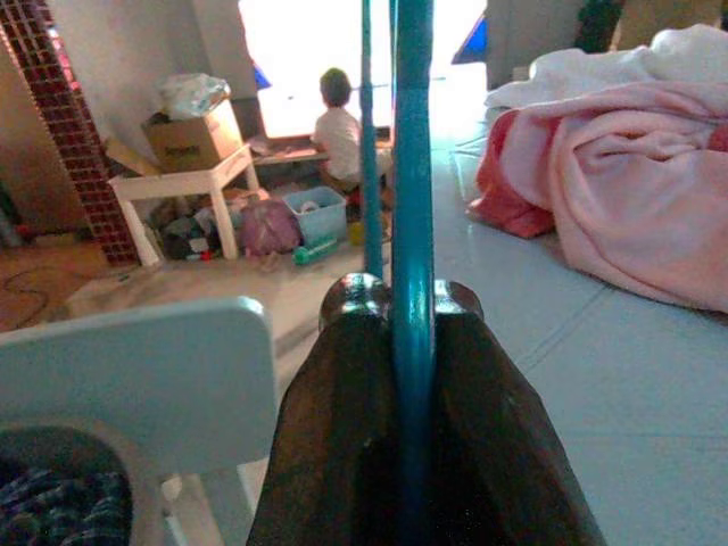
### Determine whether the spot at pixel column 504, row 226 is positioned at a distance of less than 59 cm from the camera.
Yes.

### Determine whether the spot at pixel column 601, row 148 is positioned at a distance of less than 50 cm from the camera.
Yes.

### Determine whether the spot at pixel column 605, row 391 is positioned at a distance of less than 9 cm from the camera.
No.

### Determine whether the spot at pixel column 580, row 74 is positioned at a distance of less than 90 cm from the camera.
Yes.

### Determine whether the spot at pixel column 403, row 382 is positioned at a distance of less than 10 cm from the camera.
Yes.

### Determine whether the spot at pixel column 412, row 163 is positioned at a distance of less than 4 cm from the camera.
No.

